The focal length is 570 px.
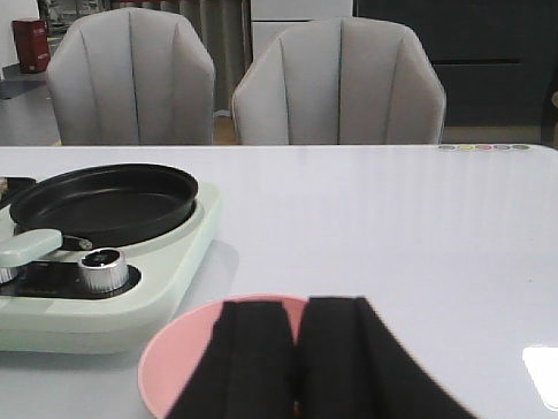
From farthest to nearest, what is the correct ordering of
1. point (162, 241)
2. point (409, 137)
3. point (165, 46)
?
point (165, 46), point (409, 137), point (162, 241)

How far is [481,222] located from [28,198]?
0.469 metres

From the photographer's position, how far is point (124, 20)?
1.758m

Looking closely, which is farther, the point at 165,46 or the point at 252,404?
the point at 165,46

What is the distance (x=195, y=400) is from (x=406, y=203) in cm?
62.6

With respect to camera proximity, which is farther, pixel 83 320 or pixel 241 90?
pixel 241 90

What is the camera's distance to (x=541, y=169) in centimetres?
77.7

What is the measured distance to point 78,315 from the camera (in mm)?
380

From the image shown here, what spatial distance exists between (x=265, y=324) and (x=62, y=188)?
507 millimetres

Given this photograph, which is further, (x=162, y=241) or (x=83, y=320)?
(x=162, y=241)

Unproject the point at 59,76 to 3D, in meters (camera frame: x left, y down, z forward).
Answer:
(0.637, -0.386, 1.642)

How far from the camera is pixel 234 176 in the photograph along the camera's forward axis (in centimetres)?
78.2

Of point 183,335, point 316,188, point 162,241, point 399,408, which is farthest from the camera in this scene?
point 316,188

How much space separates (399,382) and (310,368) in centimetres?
1.7

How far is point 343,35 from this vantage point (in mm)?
1336

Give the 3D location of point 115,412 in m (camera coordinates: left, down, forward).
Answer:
(0.107, 0.132, 0.379)

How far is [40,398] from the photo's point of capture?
1.289 feet

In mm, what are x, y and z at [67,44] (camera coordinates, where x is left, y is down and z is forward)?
(625, -488, 1669)

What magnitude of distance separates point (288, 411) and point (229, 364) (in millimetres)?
13

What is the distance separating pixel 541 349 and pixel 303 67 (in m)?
1.015

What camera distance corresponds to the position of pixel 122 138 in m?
1.802

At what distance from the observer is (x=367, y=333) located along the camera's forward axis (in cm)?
10.0

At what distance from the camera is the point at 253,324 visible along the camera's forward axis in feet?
0.334
